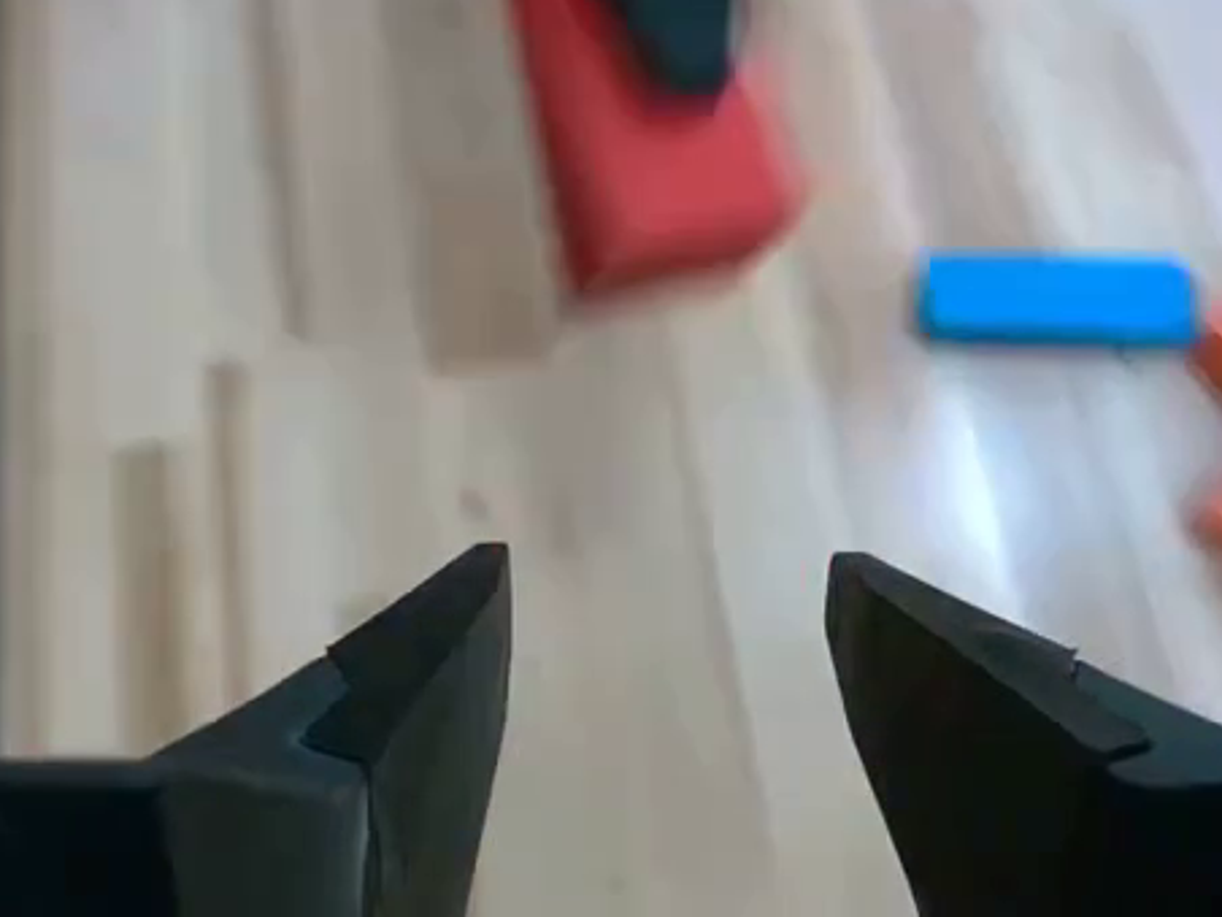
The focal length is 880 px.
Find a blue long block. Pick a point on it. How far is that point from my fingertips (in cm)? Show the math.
Where the fingertips would meet: at (679, 587), depth ≈ 10.9 cm
Blue long block: at (1080, 298), depth ≈ 26.3 cm
Ahead = object depth - fingertip depth = 26.3 - 10.9 = 15.4 cm
Right of the fingertips ≈ 13.5 cm
Down from the fingertips ≈ -6.0 cm
Distance = sqrt(ahead^2 + right^2 + down^2) = sqrt(15.4^2 + 13.5^2 + (-6.0)^2) = 21.3 cm
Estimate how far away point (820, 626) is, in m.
0.273
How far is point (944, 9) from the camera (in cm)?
30.6
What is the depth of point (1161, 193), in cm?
27.9
